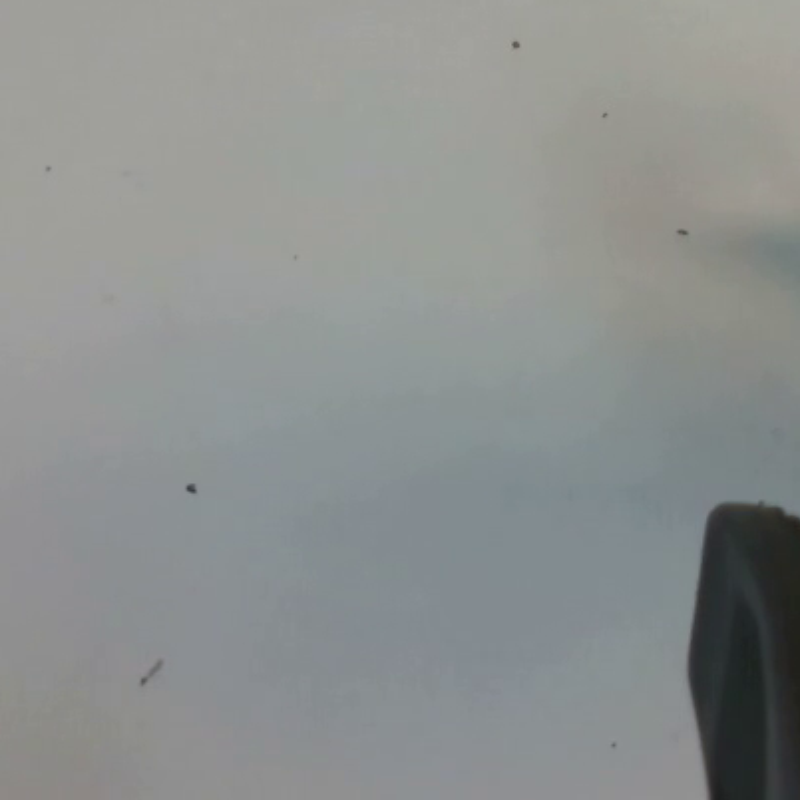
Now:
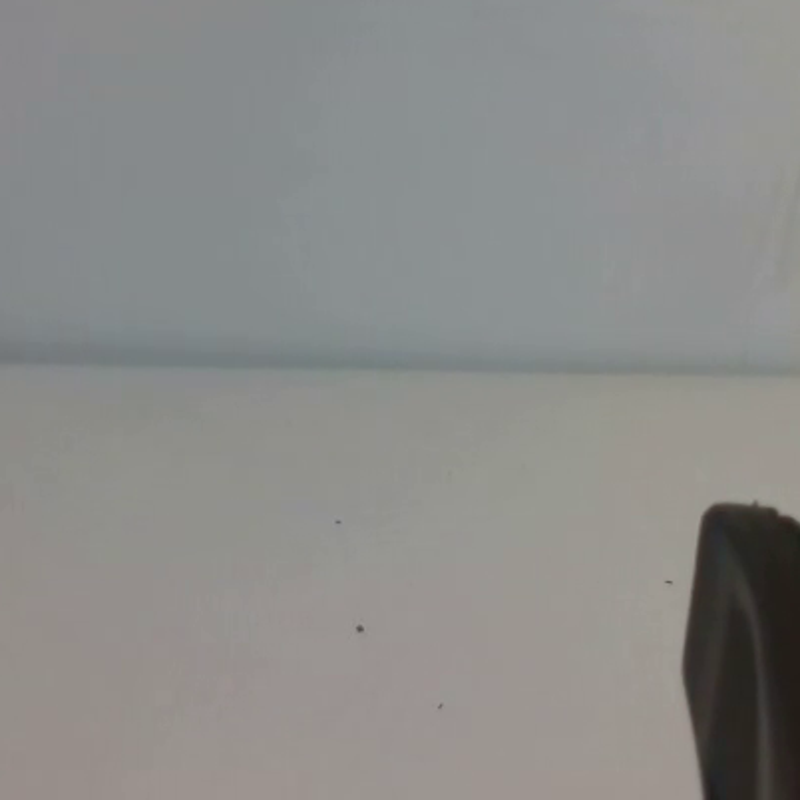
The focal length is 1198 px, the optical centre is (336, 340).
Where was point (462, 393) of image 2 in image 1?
out of view
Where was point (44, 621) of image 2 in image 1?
[155, 15]
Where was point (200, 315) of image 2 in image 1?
out of view
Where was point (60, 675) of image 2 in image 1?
[177, 65]
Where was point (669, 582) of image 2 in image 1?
out of view
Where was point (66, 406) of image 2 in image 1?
out of view
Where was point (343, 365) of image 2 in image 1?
out of view
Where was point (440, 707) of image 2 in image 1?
[589, 84]
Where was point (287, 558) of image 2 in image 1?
out of view
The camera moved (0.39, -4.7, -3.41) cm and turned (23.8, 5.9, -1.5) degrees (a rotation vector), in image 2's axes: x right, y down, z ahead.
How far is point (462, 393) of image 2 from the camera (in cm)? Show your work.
Match in image 1: out of view, so can't triangulate
Depth ≈ 68.2 cm
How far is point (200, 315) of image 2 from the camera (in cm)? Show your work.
Match in image 1: out of view, so can't triangulate
Depth ≈ 65.9 cm
